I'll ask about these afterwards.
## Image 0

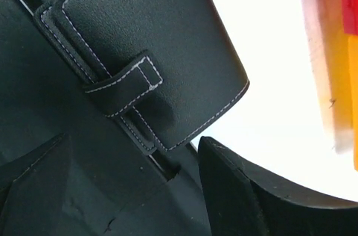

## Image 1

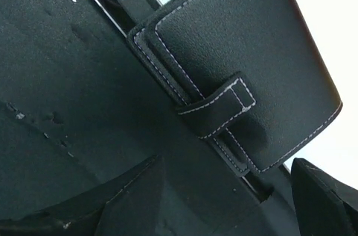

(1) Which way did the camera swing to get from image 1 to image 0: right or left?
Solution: Right.
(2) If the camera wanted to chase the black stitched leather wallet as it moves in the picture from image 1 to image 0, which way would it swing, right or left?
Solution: Left.
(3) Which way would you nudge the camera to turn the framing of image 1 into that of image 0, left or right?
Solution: Right.
